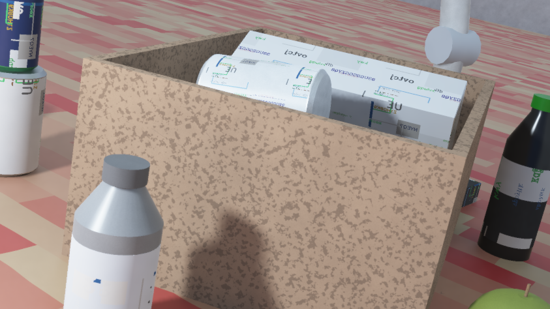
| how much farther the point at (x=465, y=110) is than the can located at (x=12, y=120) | 13.1 cm. |
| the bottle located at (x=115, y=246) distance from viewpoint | 48.0 cm. |
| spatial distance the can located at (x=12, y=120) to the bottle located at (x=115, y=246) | 33.3 cm. |
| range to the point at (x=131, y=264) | 48.8 cm. |
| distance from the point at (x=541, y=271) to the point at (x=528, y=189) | 9.0 cm. |
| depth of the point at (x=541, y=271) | 80.1 cm. |
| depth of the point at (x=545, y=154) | 77.9 cm. |
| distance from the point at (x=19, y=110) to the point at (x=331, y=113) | 31.5 cm. |
